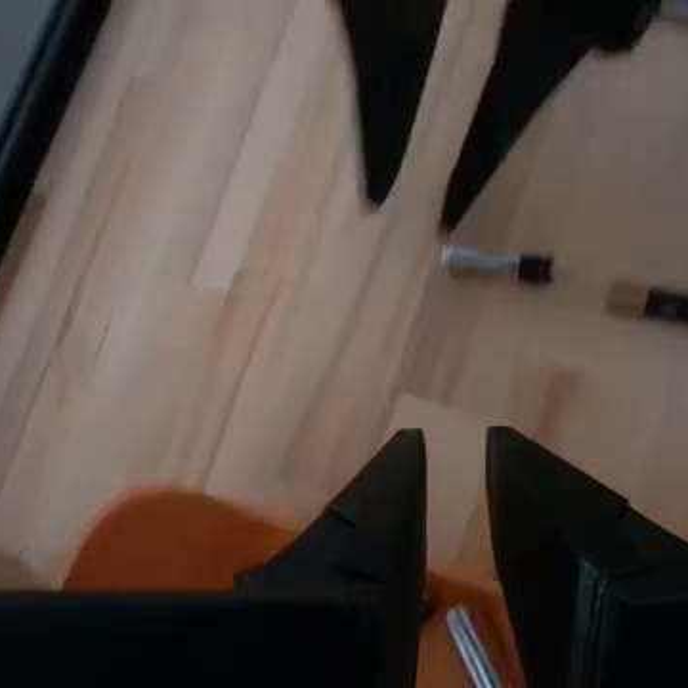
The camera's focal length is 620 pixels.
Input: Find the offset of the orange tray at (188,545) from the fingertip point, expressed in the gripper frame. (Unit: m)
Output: 0.08 left, 0.08 down and 0.08 forward
